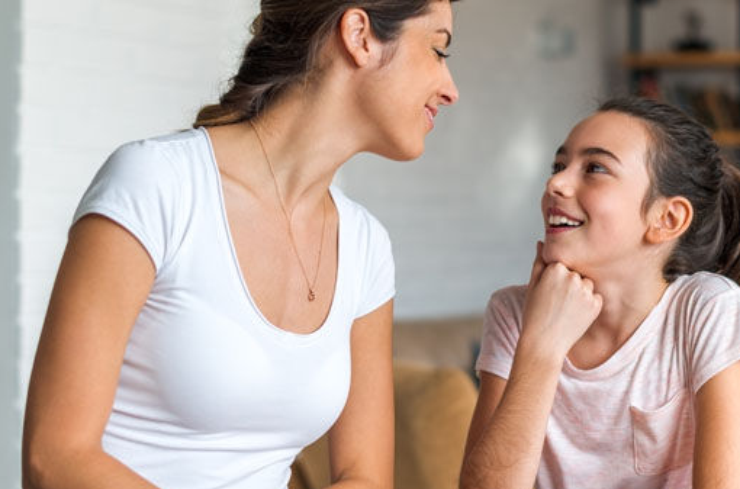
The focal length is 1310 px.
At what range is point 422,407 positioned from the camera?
8.57 ft

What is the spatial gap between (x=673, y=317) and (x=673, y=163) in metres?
0.20

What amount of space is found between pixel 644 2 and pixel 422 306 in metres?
2.61

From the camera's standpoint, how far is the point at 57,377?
4.16 feet

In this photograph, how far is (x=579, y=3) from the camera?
20.4ft

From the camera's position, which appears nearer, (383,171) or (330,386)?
(330,386)

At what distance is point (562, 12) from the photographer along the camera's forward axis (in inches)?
238

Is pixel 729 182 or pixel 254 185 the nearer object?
pixel 254 185

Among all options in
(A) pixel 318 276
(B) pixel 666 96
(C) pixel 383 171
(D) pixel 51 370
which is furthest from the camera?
(B) pixel 666 96

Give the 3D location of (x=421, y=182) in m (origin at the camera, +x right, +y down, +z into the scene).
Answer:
(0.19, -0.23, 4.83)

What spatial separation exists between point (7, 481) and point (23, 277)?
472 millimetres

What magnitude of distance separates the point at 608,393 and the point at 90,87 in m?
1.88

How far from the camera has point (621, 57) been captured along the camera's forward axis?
21.6ft

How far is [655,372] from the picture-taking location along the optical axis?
63.1 inches

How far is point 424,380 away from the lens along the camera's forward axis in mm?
2665

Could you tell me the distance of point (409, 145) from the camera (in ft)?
4.89

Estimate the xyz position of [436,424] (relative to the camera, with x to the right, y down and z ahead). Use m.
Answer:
(0.13, 0.36, 2.59)

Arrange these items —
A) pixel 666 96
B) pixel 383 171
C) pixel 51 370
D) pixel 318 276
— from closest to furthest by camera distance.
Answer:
pixel 51 370
pixel 318 276
pixel 383 171
pixel 666 96

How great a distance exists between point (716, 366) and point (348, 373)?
427 mm

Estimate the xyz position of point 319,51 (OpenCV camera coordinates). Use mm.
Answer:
(-56, -218, 1477)

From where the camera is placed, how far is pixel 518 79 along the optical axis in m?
5.61

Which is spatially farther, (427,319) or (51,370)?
(427,319)

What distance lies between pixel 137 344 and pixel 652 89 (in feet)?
16.7
